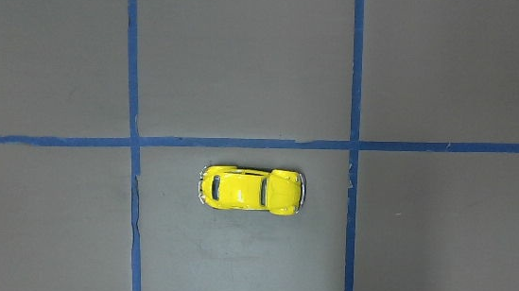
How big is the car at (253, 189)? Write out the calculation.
Physical size ≈ 11.4 cm
Edge pixels: (198, 185), (305, 194)
Size in the image = sqrt((305 - 198)^2 + (194 - 185)^2) = 107 px
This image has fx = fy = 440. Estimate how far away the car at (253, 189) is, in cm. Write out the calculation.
Distance = focal length * physical size / size in the image = 440 * 11.4 / 107 = 46.9 cm
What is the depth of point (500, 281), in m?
0.486
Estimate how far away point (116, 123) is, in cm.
48.2
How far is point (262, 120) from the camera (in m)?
0.477
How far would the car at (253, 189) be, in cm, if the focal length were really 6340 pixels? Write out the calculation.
Distance = focal length * physical size / size in the image = 6340 * 11.4 / 107 = 675.5 cm
